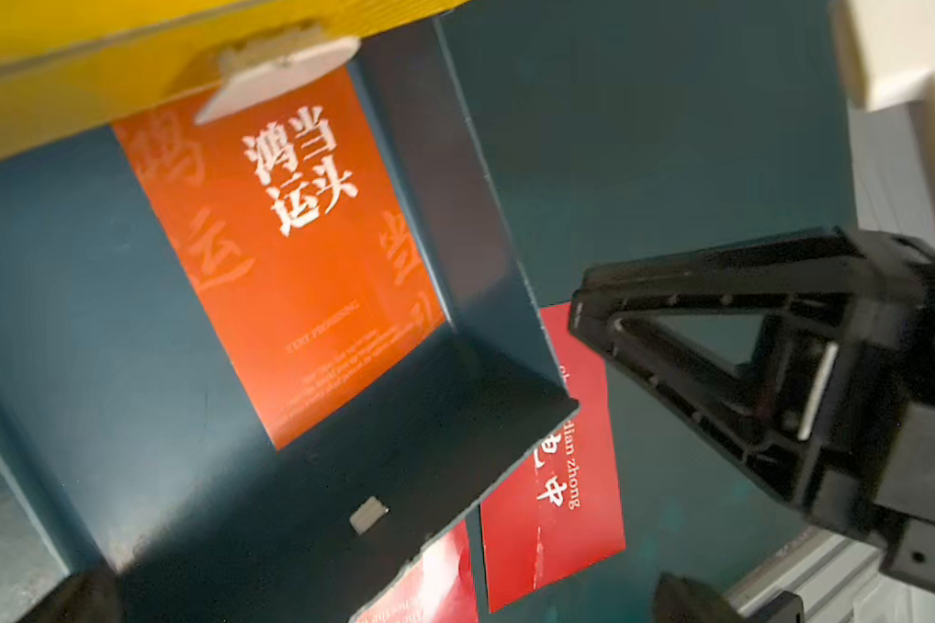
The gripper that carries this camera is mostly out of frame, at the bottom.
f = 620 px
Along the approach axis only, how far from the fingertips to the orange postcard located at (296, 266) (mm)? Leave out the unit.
168
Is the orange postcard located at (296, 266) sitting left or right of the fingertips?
left
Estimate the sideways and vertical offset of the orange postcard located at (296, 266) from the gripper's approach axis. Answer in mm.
left: 37, down: 29
